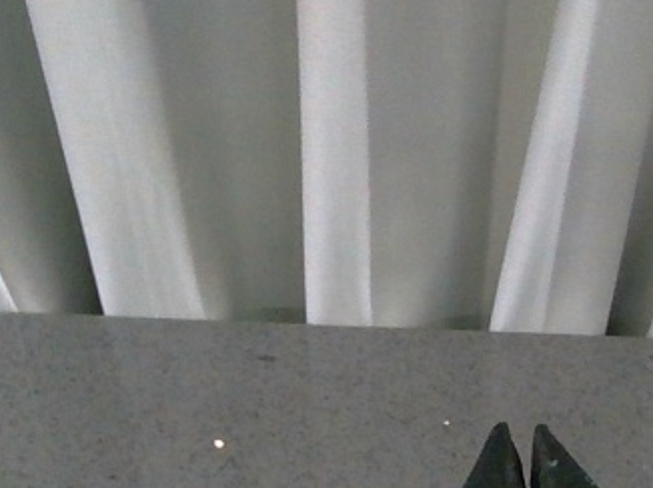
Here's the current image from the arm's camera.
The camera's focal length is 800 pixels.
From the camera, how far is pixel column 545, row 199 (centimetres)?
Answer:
Approximately 49.7 centimetres
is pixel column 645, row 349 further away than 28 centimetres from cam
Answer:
Yes
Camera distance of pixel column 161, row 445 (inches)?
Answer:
Approximately 19.6 inches
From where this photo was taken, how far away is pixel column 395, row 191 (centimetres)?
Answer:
Approximately 52.2 centimetres
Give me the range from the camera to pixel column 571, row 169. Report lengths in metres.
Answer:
Approximately 0.480 metres
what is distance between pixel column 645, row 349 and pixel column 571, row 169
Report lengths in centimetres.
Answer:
Approximately 16.4 centimetres
